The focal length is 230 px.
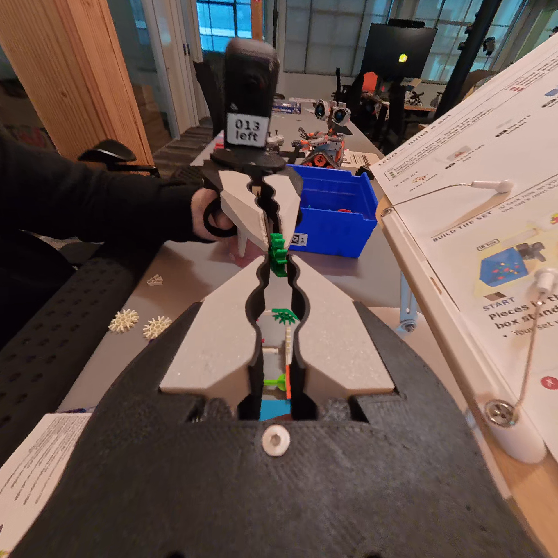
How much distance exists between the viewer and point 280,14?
4.95 meters

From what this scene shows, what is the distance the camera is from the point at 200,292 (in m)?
0.39

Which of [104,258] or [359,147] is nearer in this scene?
[104,258]

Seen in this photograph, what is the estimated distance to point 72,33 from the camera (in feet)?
1.59

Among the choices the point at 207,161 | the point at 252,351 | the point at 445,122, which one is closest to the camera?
the point at 252,351

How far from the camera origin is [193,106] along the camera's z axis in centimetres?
444.9

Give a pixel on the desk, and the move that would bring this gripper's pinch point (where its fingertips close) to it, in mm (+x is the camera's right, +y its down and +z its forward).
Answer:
(193,271), offset (-156, 2, 272)

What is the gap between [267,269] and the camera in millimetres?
125

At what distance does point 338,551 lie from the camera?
37mm

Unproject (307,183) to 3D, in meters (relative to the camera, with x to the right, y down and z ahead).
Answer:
(0.071, -0.235, 0.576)

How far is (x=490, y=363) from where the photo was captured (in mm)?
122

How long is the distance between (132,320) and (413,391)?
371 millimetres

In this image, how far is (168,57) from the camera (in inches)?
143.51

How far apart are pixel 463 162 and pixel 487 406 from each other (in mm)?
237

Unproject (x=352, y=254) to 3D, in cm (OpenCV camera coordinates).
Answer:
(14.8, -5.0, 47.3)

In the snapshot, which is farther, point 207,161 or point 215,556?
point 207,161

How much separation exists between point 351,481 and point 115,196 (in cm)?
45.3

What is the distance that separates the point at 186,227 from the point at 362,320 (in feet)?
1.13
